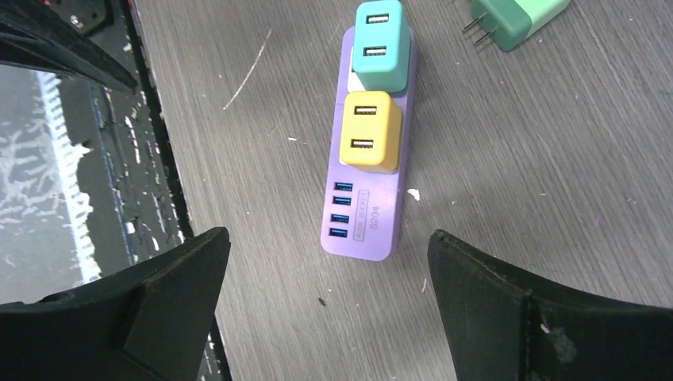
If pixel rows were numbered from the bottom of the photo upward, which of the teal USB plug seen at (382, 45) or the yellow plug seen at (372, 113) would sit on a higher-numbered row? the teal USB plug
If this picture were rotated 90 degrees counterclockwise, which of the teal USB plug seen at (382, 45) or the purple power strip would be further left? the teal USB plug
